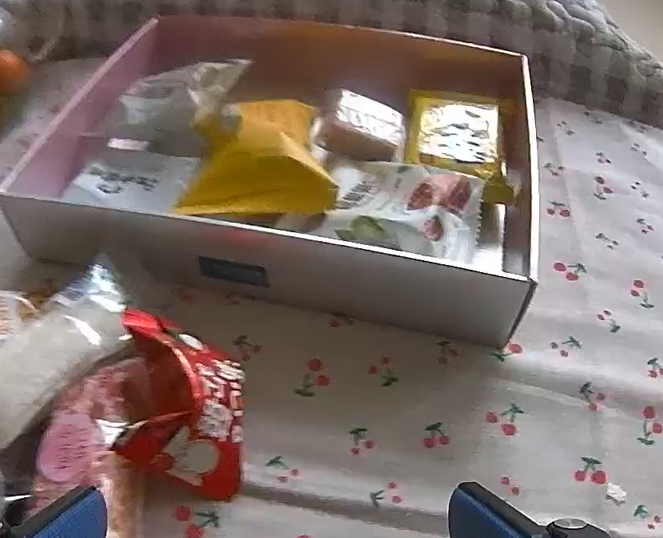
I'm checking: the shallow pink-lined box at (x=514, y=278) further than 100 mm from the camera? Yes.
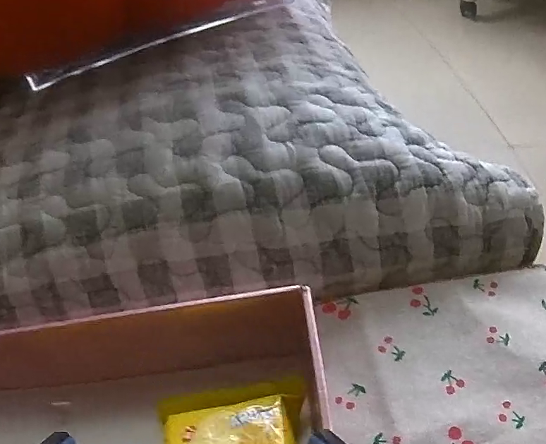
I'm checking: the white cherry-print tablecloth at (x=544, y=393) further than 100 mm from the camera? Yes.
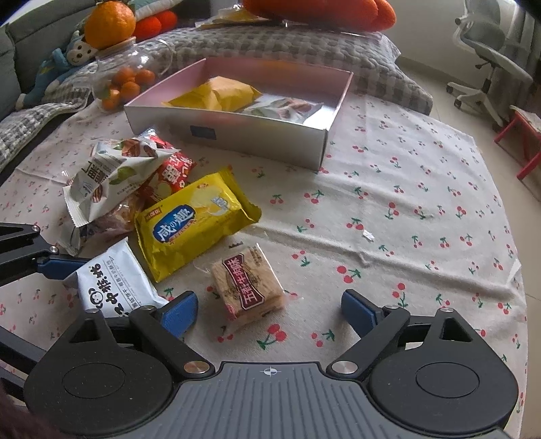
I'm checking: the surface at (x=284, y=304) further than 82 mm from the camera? Yes.
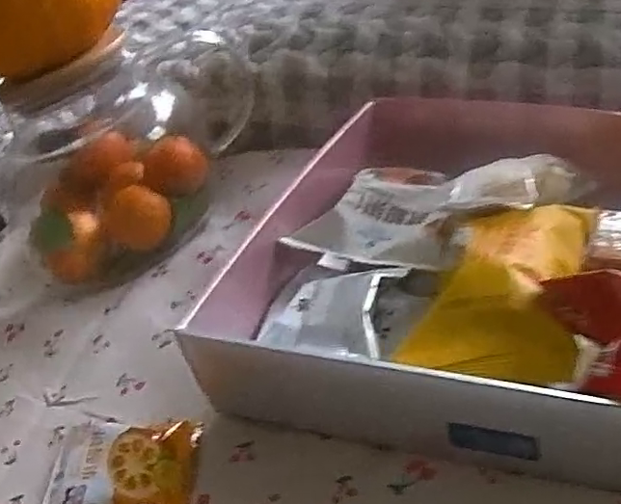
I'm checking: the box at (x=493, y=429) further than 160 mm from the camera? Yes.
